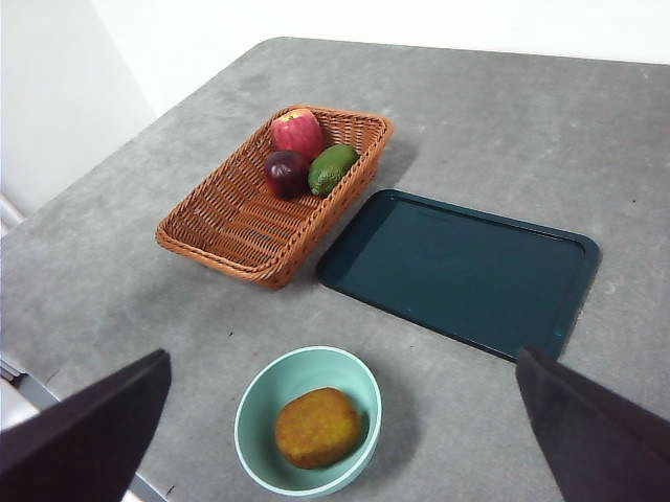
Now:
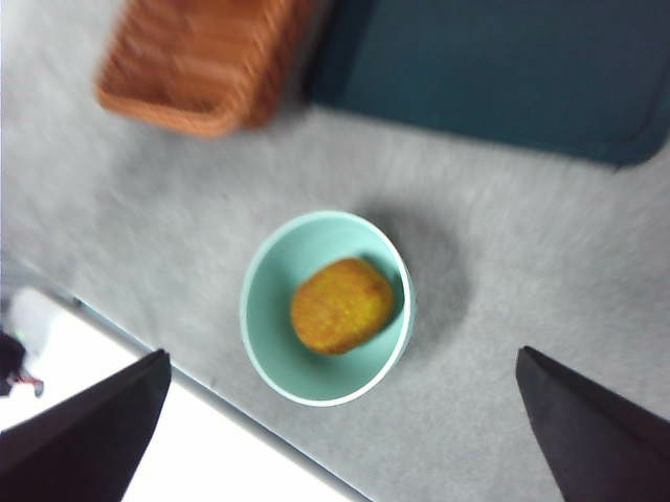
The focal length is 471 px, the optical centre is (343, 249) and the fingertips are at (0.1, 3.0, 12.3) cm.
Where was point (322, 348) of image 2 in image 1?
[297, 455]
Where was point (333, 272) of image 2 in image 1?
[320, 394]
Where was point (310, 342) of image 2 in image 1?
[287, 448]
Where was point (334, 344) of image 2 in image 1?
[308, 452]
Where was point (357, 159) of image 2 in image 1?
[347, 326]
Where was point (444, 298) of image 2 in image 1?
[398, 440]
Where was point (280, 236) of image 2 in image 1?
[283, 360]
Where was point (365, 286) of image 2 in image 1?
[344, 409]
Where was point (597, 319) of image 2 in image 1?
[508, 471]
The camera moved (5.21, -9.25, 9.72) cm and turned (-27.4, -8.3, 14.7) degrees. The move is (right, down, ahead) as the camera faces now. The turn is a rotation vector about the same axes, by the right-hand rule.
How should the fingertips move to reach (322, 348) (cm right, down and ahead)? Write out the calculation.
Match in image 1: (297, 455)
Lens distortion: small
Corrected for the turn = (297, 455) rotated by (27.4, 8.3, -14.7) degrees = (389, 216)
Disparity in y = 216 - 348 = -132 px
Pixels from centre = 216 - 249 = -33 px
Depth = (focal length * move down - pixels from centre * move ahead) / disparity = (471 * (-9.25) - (-33) * 9.72) / (-132) = (-4356.75 - (-320.76)) / (-132) = -4035.99 / (-132) = 30.6 cm
Right of the camera = (x - centre x) * depth / focal length = (322 - 343) * 30.6 / 471 = -1.4 cm
Down from the camera = (y - centre y) * depth / focal length = (348 - 249) * 30.6 / 471 = 6.4 cm
From the fingertips = (right, down, depth) - fingertips = (-1.4, 6.4, 30.6) - (0.1, 3.0, 12.3) = (-1.5, 3.4, 18.3) cm
Between the fingers? no
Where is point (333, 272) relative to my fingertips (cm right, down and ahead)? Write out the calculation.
Match in image 1: (320, 394)
Lens distortion: small
Corrected for the turn = (320, 394) rotated by (27.4, 8.3, -14.7) degrees = (397, 158)
Disparity in y = 158 - 272 = -114 px
Pixels from centre = 158 - 249 = -91 px
Depth = (focal length * move down - pixels from centre * move ahead) / disparity = (471 * (-9.25) - (-91) * 9.72) / (-114) = (-4356.75 - (-884.52)) / (-114) = -3472.23 / (-114) = 30.5 cm
Right of the camera = (x - centre x) * depth / focal length = (333 - 343) * 30.5 / 471 = -0.6 cm
Down from the camera = (y - centre y) * depth / focal length = (272 - 249) * 30.5 / 471 = 1.5 cm
From the fingertips = (right, down, depth) - fingertips = (-0.6, 1.5, 30.5) - (0.1, 3.0, 12.3) = (-0.7, -1.5, 18.2) cm
Between the fingers? no
